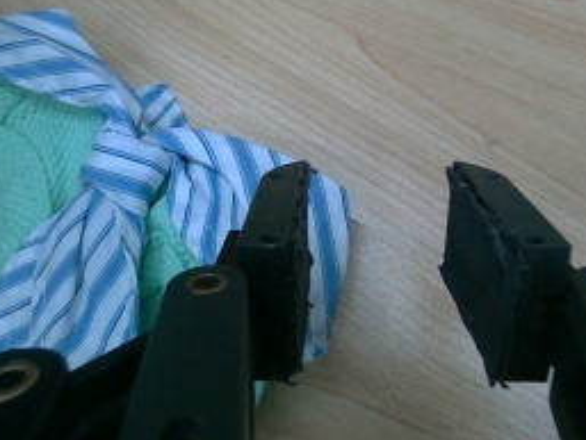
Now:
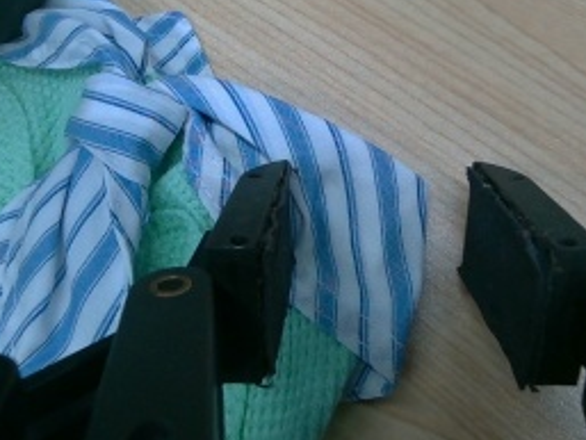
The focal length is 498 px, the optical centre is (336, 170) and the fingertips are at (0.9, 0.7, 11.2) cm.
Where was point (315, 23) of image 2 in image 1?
[262, 92]
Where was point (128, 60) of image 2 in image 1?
[128, 118]
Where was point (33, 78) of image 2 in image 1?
[44, 131]
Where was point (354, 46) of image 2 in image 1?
[291, 109]
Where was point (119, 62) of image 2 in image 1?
[122, 120]
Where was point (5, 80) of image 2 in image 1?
[22, 134]
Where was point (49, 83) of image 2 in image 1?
[57, 135]
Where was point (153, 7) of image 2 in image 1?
[140, 84]
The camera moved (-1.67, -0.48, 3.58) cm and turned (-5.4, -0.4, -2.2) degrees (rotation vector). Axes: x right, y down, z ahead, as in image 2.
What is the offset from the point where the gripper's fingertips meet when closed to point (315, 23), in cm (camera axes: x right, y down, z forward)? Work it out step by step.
Same point in image 1: (262, 92)
Lens distortion: small
Corrected for the turn = (262, 92) rotated by (5.4, 0.4, 2.2) degrees = (268, 40)
Parallax in x = 268 - 315 = -47 px
Pixels from centre = 268 - 336 = -68 px
Depth = (focal length * move right - pixels from centre * move ahead) / parallax = (498 * (-1.67) - (-68) * 3.58) / (-47) = (-831.66 - (-243.44)) / (-47) = -588.22 / (-47) = 12.5 cm
Right of the camera = (x - centre x) * depth / focal length = (315 - 336) * 12.5 / 498 = -0.5 cm
Down from the camera = (y - centre y) * depth / focal length = (23 - 170) * 12.5 / 498 = -3.7 cm
From the fingertips = (right, down, depth) - fingertips = (-0.5, -3.7, 12.5) - (0.9, 0.7, 11.2) = (-1.4, -4.4, 1.3) cm
Would the fingertips close on that exact spot? no
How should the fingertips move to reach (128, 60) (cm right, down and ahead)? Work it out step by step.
Same point in image 1: (128, 118)
Lens distortion: small
Corrected for the turn = (128, 118) rotated by (5.4, 0.4, 2.2) degrees = (132, 62)
Parallax in x = 132 - 128 = 4 px, too small to triangulate
Depth ≈ 12.0 cm
Right of the camera = (x - centre x) * depth / focal length = (128 - 336) * 12.0 / 498 = -5.0 cm
Down from the camera = (y - centre y) * depth / focal length = (60 - 170) * 12.0 / 498 = -2.7 cm
From the fingertips = (right, down, depth) - fingertips = (-5.0, -2.7, 12.0) - (0.9, 0.7, 11.2) = (-5.9, -3.4, 0.8) cm
Would the fingertips close on that exact spot? no
